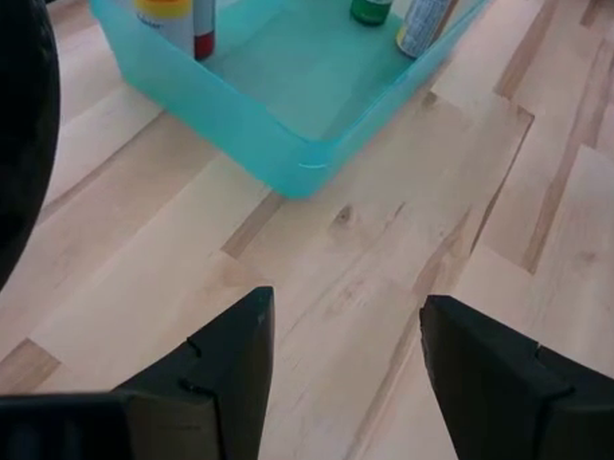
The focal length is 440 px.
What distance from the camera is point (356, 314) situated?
25.1 centimetres

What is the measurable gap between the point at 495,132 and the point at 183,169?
0.247 metres

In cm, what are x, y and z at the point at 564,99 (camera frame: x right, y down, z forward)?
(23.5, -11.9, 39.1)

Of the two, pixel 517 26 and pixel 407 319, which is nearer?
pixel 407 319

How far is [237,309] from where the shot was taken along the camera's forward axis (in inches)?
3.59

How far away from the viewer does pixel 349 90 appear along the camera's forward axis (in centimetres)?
34.2

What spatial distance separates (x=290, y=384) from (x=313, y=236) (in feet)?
0.295

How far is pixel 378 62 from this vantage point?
36.7cm

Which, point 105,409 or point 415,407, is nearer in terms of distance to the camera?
point 105,409

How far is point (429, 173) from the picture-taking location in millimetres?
316

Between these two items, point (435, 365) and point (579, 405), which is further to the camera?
point (435, 365)

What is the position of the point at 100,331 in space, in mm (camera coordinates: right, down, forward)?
(-105, 52, 220)

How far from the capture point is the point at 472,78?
38.0 cm

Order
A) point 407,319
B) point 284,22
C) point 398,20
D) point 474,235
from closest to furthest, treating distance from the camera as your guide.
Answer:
point 407,319 < point 474,235 < point 284,22 < point 398,20

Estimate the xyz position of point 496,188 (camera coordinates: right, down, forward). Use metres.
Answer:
(0.141, -0.031, 0.322)

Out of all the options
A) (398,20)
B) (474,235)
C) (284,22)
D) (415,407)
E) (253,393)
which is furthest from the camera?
(398,20)

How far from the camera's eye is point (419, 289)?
0.876 ft

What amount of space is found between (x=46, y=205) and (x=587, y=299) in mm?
345

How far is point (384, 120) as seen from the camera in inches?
12.94

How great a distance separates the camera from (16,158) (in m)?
0.082

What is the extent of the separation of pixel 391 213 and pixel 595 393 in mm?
235

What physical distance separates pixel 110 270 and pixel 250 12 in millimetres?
250

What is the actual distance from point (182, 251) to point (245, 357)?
0.614ft
